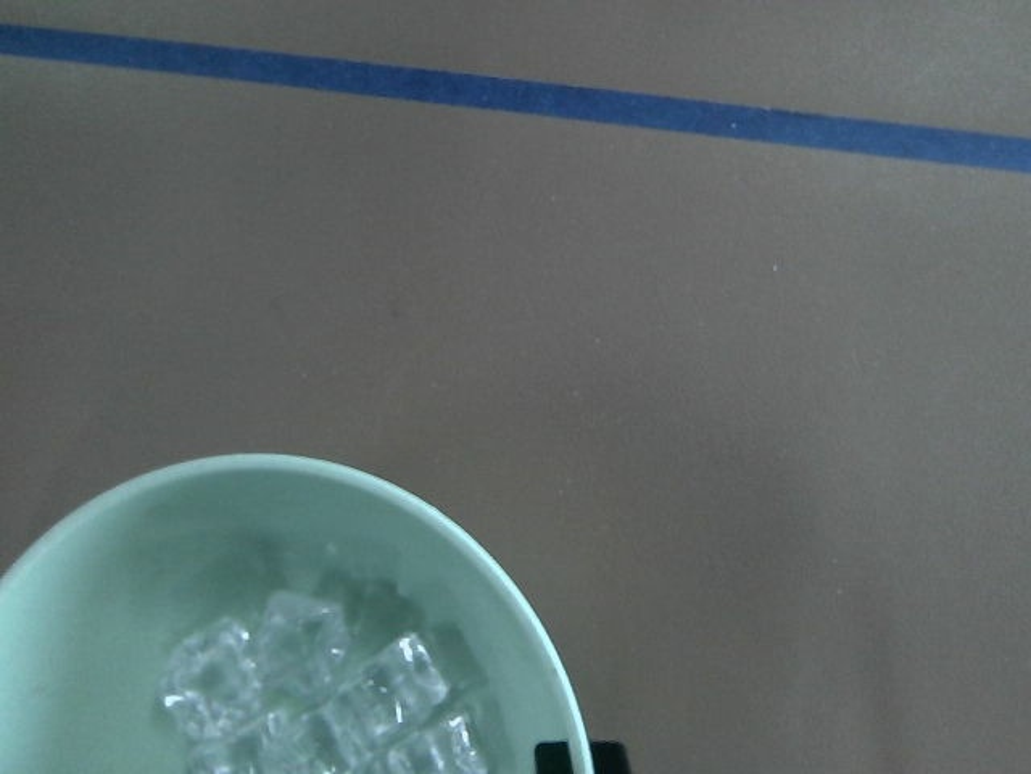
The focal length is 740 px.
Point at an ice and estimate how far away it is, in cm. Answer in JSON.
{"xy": [210, 686], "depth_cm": 18.6}
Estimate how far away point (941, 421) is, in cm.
19.3
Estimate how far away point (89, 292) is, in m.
0.217
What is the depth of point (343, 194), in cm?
21.4
